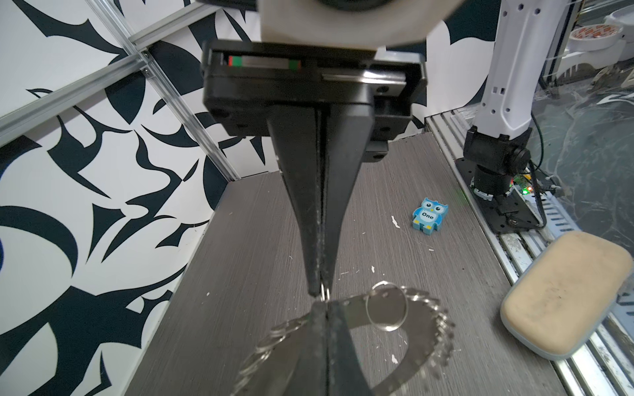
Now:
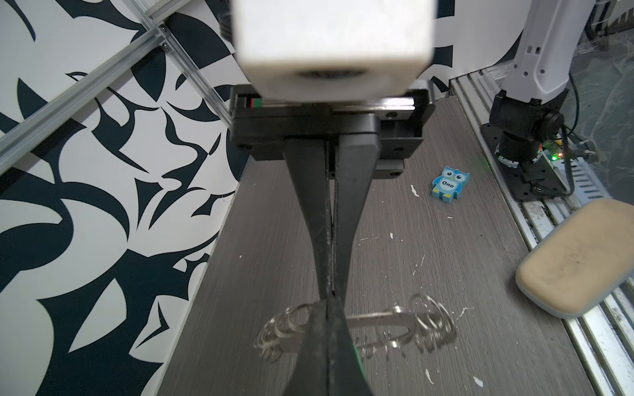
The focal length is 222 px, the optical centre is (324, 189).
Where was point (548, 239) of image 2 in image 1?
[528, 272]
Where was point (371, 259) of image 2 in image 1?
[352, 295]
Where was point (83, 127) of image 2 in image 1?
[38, 146]
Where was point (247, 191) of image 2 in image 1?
[221, 221]
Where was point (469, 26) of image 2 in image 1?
[439, 71]
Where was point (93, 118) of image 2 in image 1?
[51, 137]
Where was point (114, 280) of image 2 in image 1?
[46, 325]
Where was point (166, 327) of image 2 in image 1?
[108, 384]
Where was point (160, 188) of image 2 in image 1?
[122, 215]
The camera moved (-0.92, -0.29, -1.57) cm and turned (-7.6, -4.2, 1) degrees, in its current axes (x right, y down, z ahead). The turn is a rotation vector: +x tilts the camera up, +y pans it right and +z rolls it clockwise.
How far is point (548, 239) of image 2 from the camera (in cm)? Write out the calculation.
Same point in image 1: (528, 272)
Lens distortion: small
Without the rotation = (528, 272) rotated by (7.6, 4.2, -1) degrees = (552, 241)
Disparity in x = 552 - 548 = 4 px, too small to triangulate
Estimated depth ≈ 32.0 cm
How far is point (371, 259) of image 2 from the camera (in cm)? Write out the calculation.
Same point in image 1: (352, 295)
Lens distortion: small
Without the rotation = (352, 295) rotated by (7.6, 4.2, -1) degrees = (368, 261)
Disparity in x = 368 - 371 = -3 px, too small to triangulate
Estimated depth ≈ 44.2 cm
